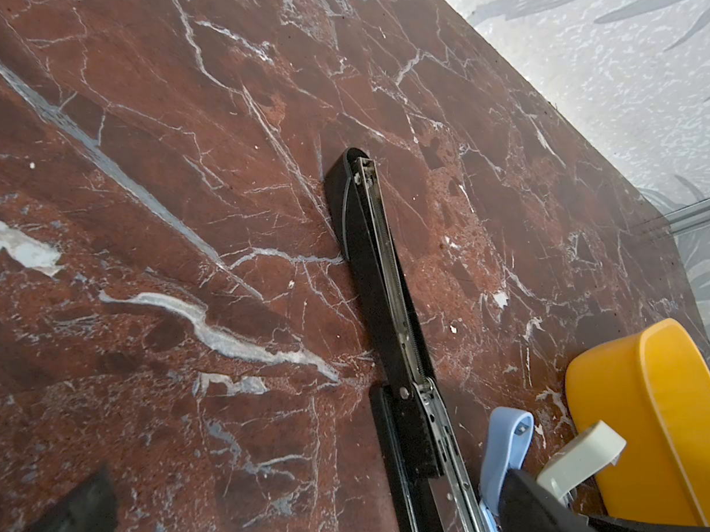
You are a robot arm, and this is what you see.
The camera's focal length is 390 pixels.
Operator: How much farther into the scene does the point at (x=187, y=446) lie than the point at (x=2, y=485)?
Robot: about 4.1 cm
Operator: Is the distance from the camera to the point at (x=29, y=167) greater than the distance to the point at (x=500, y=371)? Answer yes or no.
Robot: no
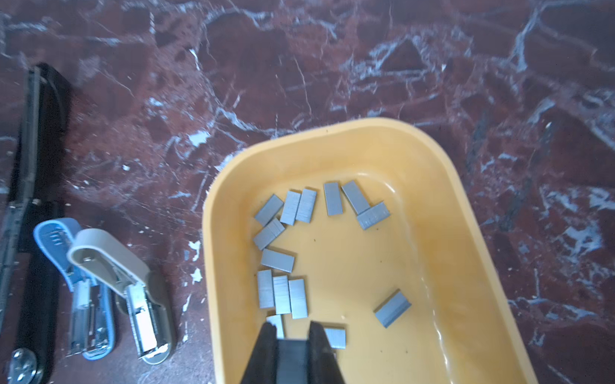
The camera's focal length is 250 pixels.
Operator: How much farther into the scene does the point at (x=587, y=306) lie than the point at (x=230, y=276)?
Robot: about 3.6 cm
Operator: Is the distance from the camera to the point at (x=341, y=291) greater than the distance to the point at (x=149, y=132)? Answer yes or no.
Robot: no
